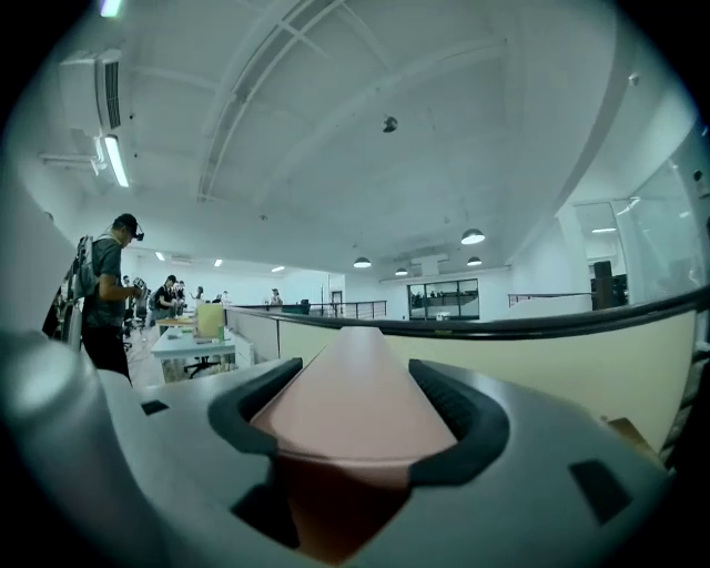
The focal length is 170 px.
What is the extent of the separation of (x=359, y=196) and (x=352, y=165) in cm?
97.8

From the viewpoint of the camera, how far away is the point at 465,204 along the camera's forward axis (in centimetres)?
367.4

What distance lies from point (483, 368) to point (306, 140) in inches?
125.47

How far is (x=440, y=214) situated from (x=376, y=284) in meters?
4.20

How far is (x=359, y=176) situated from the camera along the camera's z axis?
305.1cm

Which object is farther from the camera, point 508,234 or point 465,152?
point 508,234

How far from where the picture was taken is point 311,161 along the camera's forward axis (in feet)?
8.47

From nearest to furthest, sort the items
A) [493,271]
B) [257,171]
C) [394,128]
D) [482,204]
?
[394,128], [257,171], [482,204], [493,271]

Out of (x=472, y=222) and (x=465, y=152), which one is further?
(x=472, y=222)

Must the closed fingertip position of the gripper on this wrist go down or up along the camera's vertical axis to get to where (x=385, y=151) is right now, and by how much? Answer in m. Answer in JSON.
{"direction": "up", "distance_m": 2.225}

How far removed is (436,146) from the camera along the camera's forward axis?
221.3 centimetres

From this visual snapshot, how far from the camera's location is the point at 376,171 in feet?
9.51

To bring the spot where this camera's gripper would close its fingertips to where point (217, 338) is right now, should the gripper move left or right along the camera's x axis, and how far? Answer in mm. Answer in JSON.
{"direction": "left", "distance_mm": 1222}

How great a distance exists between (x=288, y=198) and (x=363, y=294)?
15.633ft

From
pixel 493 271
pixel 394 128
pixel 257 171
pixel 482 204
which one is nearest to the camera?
pixel 394 128

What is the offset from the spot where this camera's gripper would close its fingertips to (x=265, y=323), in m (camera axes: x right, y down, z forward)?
(-0.639, 0.261, 0.996)

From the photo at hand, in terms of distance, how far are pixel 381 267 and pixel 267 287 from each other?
4974 mm

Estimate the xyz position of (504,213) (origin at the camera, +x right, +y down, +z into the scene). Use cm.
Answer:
(426.9, -190.3, 371.4)

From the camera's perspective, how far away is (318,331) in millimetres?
733

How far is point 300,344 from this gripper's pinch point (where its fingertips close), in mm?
830

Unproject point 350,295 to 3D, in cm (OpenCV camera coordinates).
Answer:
(-22.9, 63.9, 667.0)

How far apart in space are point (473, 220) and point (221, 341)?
6.11 m

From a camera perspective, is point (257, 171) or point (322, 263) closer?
point (257, 171)

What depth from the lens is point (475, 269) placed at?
19.229ft

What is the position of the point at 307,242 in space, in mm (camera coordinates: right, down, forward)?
(-1490, -1161, 5058)

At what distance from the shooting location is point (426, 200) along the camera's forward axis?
3698 mm

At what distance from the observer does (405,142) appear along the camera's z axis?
220.3 cm
